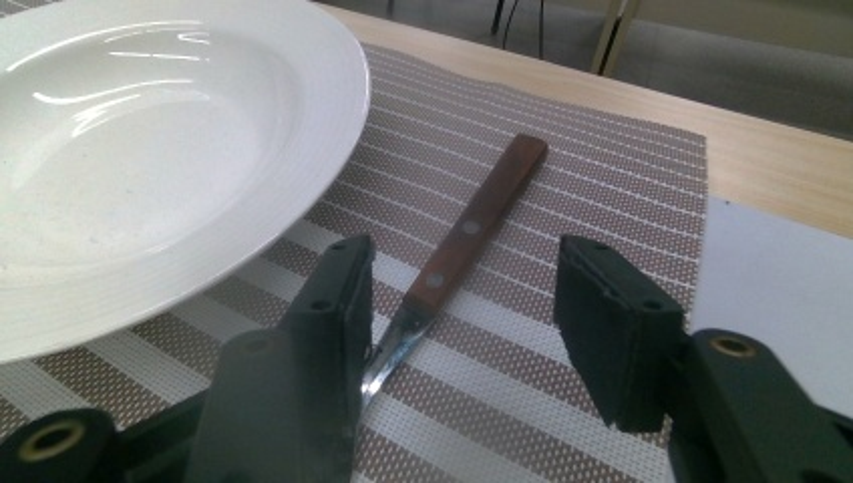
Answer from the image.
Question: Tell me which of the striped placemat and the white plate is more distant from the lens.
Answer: the white plate

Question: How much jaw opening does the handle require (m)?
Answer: around 0.013 meters

